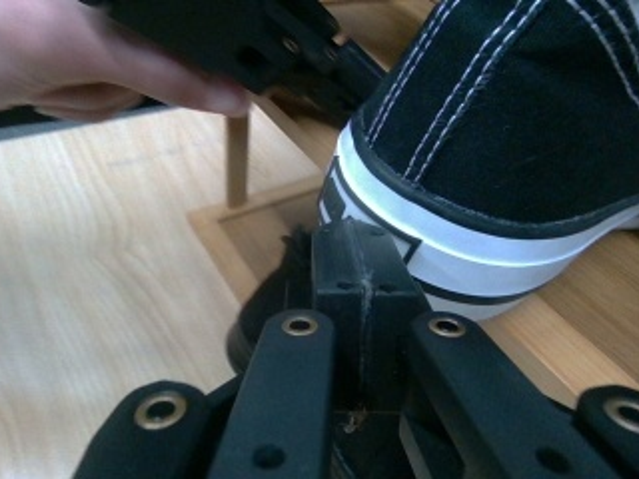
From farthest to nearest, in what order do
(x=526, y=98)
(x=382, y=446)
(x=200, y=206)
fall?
(x=200, y=206)
(x=382, y=446)
(x=526, y=98)

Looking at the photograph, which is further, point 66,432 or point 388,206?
point 66,432

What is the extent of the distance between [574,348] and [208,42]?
0.136 m

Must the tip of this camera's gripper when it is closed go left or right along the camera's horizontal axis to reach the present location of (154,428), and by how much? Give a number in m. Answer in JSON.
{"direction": "left", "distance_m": 0.026}

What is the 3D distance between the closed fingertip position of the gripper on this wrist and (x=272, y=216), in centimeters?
30.1

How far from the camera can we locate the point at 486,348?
0.228 ft

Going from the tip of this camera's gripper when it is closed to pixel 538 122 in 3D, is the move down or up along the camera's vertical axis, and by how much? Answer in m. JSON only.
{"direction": "up", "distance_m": 0.037}

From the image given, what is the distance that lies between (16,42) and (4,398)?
0.242 meters

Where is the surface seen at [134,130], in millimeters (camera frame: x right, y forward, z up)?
(-208, 479, 122)

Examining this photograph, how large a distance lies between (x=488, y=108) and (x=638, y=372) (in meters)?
0.088

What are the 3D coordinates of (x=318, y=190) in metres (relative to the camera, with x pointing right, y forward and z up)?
(-0.001, 0.443, 0.050)

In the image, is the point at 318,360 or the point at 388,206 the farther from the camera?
the point at 388,206

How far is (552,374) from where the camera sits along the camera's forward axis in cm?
12.3

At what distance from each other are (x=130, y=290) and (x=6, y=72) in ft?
0.768

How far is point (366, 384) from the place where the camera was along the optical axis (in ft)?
0.279

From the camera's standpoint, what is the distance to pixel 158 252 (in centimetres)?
36.7

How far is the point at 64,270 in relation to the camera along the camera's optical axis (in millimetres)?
339

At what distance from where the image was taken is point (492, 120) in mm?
117

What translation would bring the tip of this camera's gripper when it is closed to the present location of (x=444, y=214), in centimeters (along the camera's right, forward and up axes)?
(2.8, 0.3, 1.3)

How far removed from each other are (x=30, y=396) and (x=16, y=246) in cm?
13.8

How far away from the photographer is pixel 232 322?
0.332m

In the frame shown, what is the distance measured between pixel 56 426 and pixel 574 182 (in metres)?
0.301

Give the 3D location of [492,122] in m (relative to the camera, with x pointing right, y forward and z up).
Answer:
(0.046, 0.117, 0.031)

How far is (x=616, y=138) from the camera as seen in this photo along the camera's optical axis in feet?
0.387

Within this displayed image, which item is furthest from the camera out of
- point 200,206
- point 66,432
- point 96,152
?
point 96,152

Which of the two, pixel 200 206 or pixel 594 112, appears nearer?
pixel 594 112

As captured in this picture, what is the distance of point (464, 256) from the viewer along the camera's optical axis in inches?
4.73
